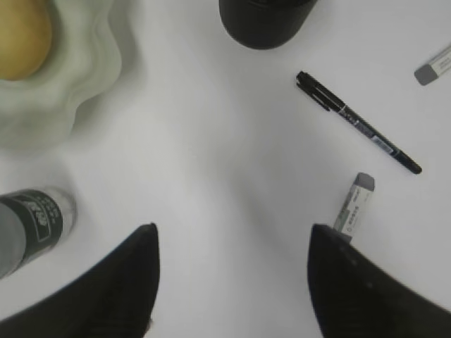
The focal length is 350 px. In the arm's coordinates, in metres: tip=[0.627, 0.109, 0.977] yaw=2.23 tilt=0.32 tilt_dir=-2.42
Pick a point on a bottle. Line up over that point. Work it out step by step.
Bottle: at (38, 217)
Where the gripper would land: (233, 180)
Error right in the picture ≈ -0.143 m
Error up in the picture ≈ -0.022 m
Picture right, in the arm's axes = (cos(yaw), sin(yaw)) = (cos(2.23), sin(2.23)) = (-0.612, 0.790)
Picture up, in the arm's axes = (-sin(yaw), cos(yaw)) = (-0.790, -0.612)
Move = error right × picture right + error up × picture up = -0.143 × (-0.612, 0.790) + (-0.022) × (-0.790, -0.612) = (0.105, -0.100) m
New position = tip + move = (0.627, 0.109) + (0.105, -0.100) = (0.732, 0.009) m
Length of the move = √(0.105² + (-0.100)²) = 0.145 m
Lined up to begin with (within 0.02 m)? 0.145 ≥ 0.02, so no
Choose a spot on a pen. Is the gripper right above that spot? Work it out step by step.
Pen: at (306, 82)
Where the gripper would land: (233, 180)
Error right in the picture ≈ 0.062 m
Error up in the picture ≈ 0.088 m
Picture right, in the arm's axes = (cos(yaw), sin(yaw)) = (cos(2.23), sin(2.23)) = (-0.612, 0.790)
Picture up, in the arm's axes = (-sin(yaw), cos(yaw)) = (-0.790, -0.612)
Move = error right × picture right + error up × picture up = 0.062 × (-0.612, 0.790) + 0.088 × (-0.790, -0.612) = (-0.107, -0.005) m
New position = tip + move = (0.627, 0.109) + (-0.107, -0.005) = (0.520, 0.104) m
Length of the move = √((-0.107)² + (-0.005)²) = 0.107 m
Lined up (within 0.02 m)? 0.107 ≥ 0.02, so no
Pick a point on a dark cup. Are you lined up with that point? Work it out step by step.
Dark cup: at (258, 24)
Where the gripper would land: (233, 180)
Error right in the picture ≈ 0.017 m
Error up in the picture ≈ 0.121 m
Picture right, in the arm's axes = (cos(yaw), sin(yaw)) = (cos(2.23), sin(2.23)) = (-0.612, 0.790)
Picture up, in the arm's axes = (-sin(yaw), cos(yaw)) = (-0.790, -0.612)
Move = error right × picture right + error up × picture up = 0.017 × (-0.612, 0.790) + 0.121 × (-0.790, -0.612) = (-0.106, -0.061) m
New position = tip + move = (0.627, 0.109) + (-0.106, -0.061) = (0.521, 0.048) m
Length of the move = √((-0.106)² + (-0.061)²) = 0.122 m
Lined up (within 0.02 m)? 0.122 ≥ 0.02, so no
